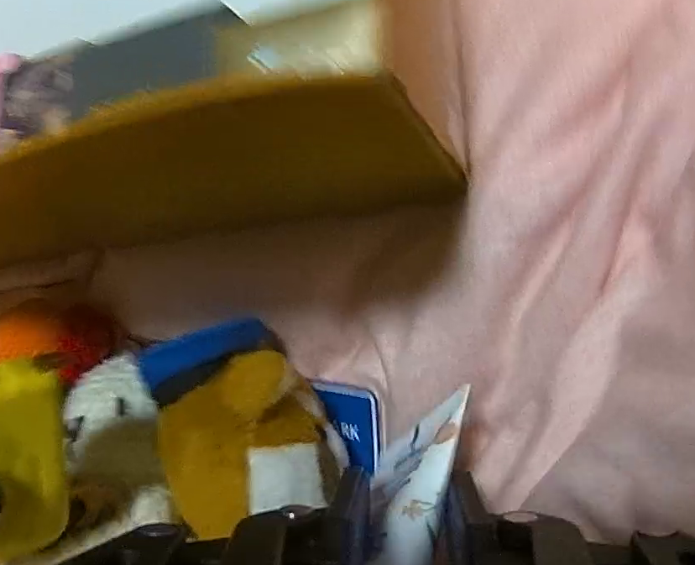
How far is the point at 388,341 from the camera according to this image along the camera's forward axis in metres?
0.199

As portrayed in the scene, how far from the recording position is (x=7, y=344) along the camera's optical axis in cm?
22.5

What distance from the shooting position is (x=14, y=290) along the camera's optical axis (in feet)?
0.802

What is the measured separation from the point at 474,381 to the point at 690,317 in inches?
3.24

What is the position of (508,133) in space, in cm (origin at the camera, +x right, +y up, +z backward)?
(4.6, 4.5, -17.8)

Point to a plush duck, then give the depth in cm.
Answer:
(245, 428), 16.6 cm

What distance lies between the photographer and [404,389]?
0.195m

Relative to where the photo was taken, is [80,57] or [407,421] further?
[80,57]

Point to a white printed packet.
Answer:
[415,494]

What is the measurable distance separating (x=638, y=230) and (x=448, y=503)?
8.9cm

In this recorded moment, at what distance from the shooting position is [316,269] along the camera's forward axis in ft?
0.724

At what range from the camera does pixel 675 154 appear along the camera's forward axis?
5.71 inches

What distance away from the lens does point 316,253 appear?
8.72 inches

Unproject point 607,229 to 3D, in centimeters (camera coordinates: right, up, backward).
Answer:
(6.8, 1.5, -15.6)

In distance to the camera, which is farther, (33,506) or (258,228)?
(258,228)

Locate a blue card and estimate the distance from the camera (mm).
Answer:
[354,428], 198 mm

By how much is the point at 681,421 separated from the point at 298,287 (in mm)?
148

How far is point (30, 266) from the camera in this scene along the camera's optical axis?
0.813ft

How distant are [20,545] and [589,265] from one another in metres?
0.164

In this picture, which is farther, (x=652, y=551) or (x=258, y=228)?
(x=258, y=228)
